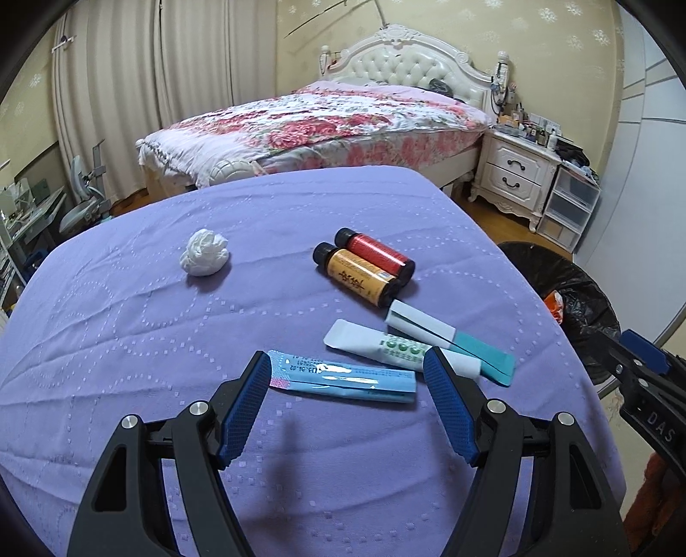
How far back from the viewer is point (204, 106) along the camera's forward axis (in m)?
1.920

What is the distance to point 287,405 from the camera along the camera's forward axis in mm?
134

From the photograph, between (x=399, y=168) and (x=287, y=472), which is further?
(x=399, y=168)

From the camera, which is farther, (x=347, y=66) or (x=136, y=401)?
(x=347, y=66)

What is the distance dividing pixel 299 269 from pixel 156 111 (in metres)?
2.750

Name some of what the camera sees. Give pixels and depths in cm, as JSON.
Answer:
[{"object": "orange bottle", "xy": [356, 274], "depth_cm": 18.2}, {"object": "floral cover", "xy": [334, 124], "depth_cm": 64.5}, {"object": "white-and-green tube", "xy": [398, 349], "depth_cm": 14.7}, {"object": "purple-covered table", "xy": [128, 342], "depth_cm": 15.3}, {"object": "teal-and-white tube", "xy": [450, 340], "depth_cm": 15.1}, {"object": "blue tube", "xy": [347, 379], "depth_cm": 13.8}]

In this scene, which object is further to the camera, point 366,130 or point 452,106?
point 452,106

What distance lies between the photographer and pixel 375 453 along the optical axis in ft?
0.380

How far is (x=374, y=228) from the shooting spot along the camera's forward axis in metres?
0.254

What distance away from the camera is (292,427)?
12.5cm

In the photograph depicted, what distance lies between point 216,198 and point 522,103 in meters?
2.145

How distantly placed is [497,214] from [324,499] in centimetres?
190.8

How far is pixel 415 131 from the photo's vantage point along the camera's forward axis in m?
0.826

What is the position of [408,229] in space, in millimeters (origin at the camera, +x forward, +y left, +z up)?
(252, -61, 58)

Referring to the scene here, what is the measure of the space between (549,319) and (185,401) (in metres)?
0.271

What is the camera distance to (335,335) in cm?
16.2

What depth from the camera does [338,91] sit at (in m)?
1.712

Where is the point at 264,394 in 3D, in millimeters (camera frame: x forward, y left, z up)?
(104, 36, -46)
